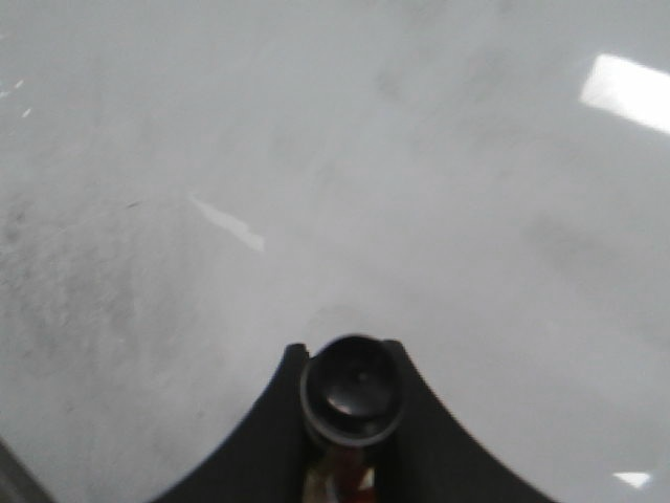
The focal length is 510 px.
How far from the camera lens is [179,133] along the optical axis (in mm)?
242

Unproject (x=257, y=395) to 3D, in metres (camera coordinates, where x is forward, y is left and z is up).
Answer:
(0.208, 0.033, -0.063)

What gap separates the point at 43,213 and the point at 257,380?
145 mm

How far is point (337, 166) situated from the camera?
0.702ft

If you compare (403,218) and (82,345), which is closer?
(403,218)

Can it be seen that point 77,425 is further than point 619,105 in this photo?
Yes

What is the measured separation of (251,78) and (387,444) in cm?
19.3

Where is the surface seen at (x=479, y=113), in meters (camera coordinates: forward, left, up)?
(0.198, -0.054, 0.049)

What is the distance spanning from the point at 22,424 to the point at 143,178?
0.418 feet

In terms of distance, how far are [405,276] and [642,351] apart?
0.268 ft

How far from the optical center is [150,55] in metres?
0.26

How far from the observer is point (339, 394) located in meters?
0.08

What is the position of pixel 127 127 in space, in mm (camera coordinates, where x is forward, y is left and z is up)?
(253, 104, 55)

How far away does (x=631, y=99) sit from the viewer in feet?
0.60

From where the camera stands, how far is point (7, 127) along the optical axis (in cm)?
28.0

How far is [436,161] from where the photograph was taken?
0.659 feet

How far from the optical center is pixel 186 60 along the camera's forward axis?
0.814 ft

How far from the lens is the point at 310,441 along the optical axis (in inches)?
3.21

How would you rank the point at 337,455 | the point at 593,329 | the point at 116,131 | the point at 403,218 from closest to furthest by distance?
the point at 337,455, the point at 593,329, the point at 403,218, the point at 116,131

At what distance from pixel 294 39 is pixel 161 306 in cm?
13.3

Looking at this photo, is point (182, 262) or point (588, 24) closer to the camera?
point (588, 24)

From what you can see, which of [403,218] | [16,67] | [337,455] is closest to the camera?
[337,455]

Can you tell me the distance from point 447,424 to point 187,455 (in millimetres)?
165
